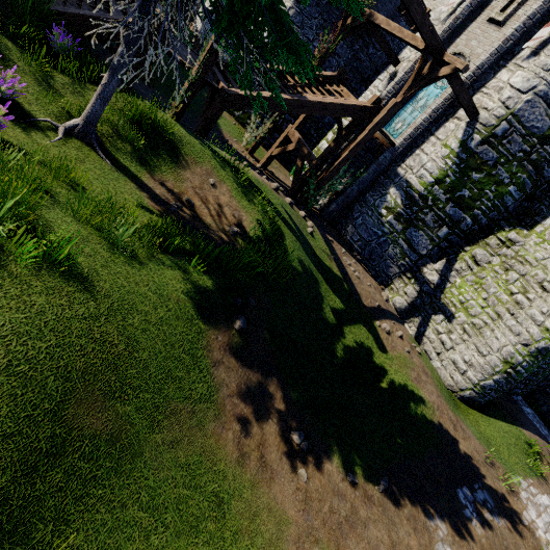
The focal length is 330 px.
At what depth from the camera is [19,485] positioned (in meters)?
2.88

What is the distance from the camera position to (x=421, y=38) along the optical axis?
1195 cm

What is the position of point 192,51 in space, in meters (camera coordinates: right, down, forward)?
(-3.07, -8.26, 12.45)

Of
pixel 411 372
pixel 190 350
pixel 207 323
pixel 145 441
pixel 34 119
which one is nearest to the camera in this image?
pixel 145 441

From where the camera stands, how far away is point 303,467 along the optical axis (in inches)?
233

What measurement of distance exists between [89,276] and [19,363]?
1.45 metres

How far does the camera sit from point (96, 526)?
330 centimetres

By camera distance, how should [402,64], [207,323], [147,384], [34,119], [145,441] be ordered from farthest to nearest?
[402,64] > [34,119] > [207,323] > [147,384] > [145,441]

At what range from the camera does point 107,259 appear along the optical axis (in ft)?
15.8

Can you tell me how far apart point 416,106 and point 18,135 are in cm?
1583

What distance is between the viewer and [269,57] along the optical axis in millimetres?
4639

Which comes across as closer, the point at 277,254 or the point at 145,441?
the point at 145,441

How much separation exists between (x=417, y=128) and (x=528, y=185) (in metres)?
4.87

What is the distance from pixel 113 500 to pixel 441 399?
10627 millimetres

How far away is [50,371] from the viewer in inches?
136

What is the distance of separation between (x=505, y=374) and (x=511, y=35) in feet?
40.9

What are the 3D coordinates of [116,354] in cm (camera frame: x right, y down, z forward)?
(-205, 103, 419)

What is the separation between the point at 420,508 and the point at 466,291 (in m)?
9.74

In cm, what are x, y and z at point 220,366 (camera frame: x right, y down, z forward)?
(-95, 159, 568)

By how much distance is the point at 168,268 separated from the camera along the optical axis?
227 inches

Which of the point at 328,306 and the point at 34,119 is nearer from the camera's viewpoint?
the point at 34,119

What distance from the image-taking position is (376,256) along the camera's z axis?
1601 centimetres

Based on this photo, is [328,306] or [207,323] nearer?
[207,323]
